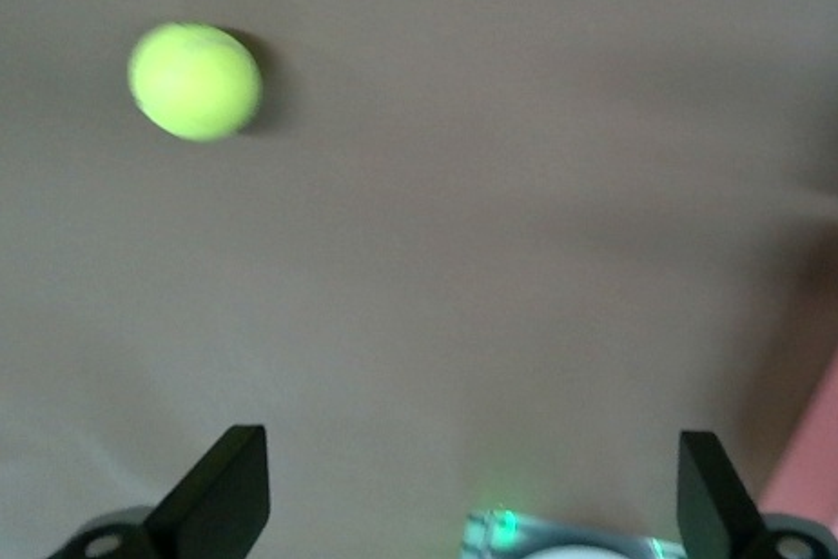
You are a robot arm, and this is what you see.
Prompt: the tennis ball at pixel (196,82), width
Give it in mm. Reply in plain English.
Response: For the tennis ball at pixel (196,82), the width is 69 mm.

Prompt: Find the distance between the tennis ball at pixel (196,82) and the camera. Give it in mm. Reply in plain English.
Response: Relative to the camera, the tennis ball at pixel (196,82) sits at a depth of 379 mm.

